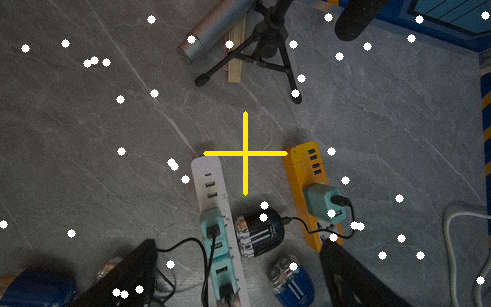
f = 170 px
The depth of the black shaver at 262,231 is 24.0 cm.
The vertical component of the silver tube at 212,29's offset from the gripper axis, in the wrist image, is 12.1 cm up.
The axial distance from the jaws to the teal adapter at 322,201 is 10.6 cm.
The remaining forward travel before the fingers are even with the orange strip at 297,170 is 15.8 cm.
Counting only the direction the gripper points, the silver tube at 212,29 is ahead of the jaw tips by 22.0 cm.
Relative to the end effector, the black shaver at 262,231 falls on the right.
